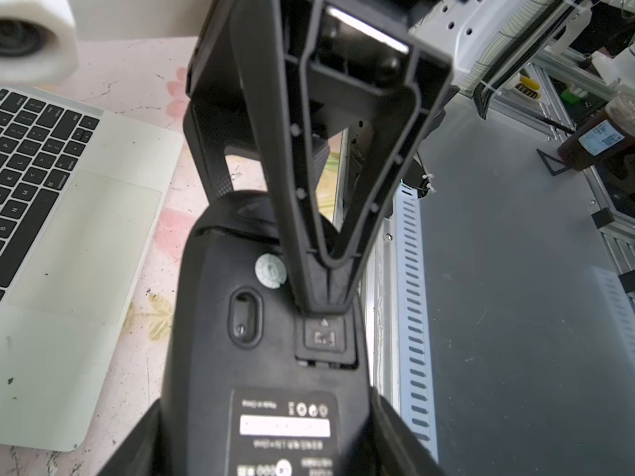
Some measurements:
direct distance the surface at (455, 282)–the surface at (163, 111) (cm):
43.0
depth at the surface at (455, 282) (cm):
45.1
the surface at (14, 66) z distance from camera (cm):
7.5
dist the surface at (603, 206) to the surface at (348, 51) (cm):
83.7
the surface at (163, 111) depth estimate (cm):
37.9
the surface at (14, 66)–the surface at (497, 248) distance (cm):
56.6
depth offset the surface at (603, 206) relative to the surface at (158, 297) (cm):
44.5
